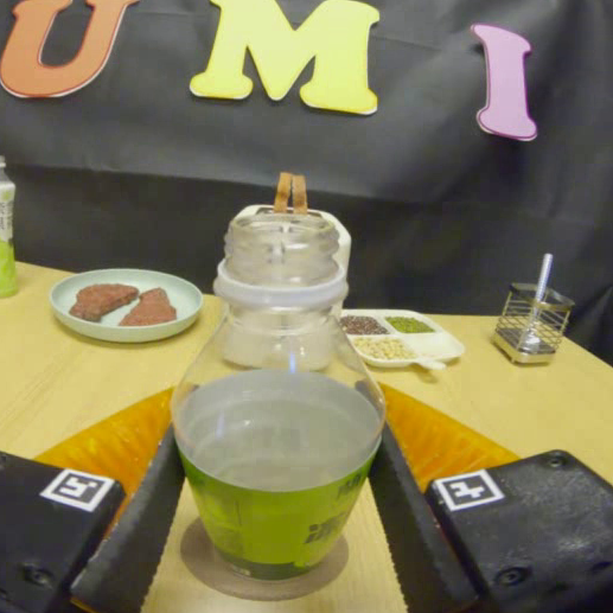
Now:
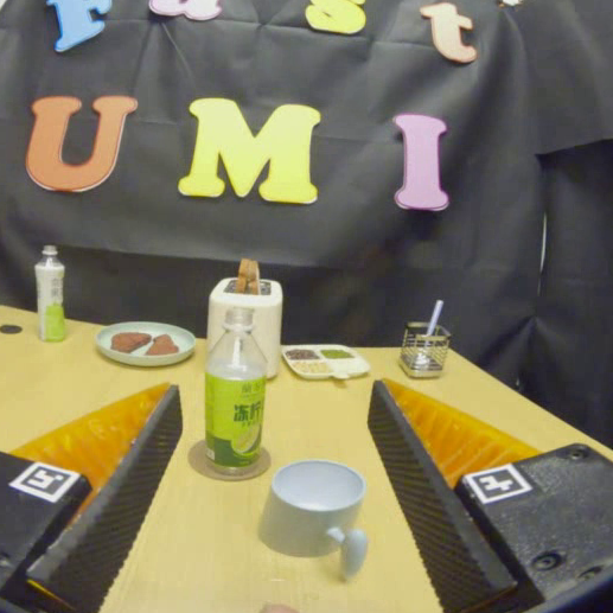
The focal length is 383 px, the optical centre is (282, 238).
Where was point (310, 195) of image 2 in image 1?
[367, 103]
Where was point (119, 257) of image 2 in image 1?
[103, 182]
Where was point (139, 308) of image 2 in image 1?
[128, 251]
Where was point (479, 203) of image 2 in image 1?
[565, 142]
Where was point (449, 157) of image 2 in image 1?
[535, 82]
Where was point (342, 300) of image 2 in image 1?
[404, 246]
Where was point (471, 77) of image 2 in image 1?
[550, 4]
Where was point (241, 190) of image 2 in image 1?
[275, 92]
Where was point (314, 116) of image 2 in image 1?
[372, 14]
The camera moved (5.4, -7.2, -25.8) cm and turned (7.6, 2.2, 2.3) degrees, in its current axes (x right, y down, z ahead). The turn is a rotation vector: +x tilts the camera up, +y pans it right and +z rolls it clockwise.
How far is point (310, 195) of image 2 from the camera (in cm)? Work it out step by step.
Same point in image 1: (367, 103)
Lens distortion: too large to triangulate
Estimated depth ≈ 93.0 cm
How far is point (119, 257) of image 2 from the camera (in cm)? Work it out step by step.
Same point in image 1: (103, 182)
Lens distortion: too large to triangulate
Estimated depth ≈ 87.7 cm
